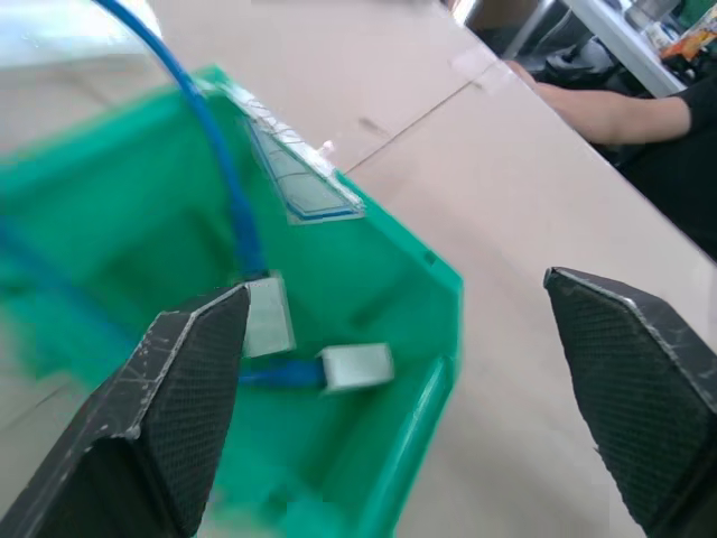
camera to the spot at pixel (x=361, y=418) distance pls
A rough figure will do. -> around 22 cm
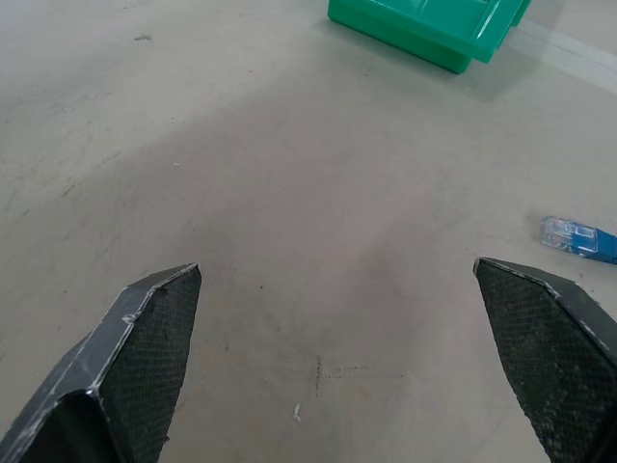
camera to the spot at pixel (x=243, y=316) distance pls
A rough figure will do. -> around 12 cm
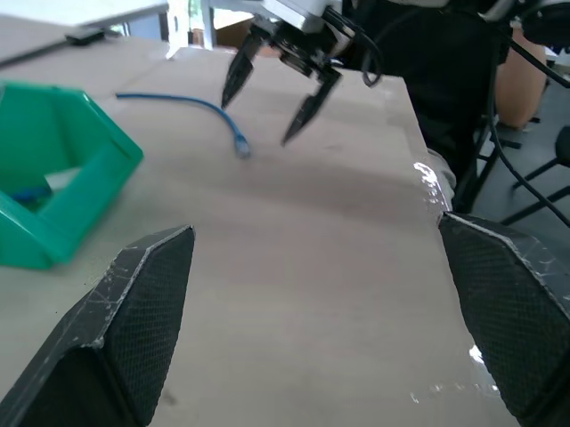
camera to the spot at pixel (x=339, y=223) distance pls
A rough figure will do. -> around 27 cm
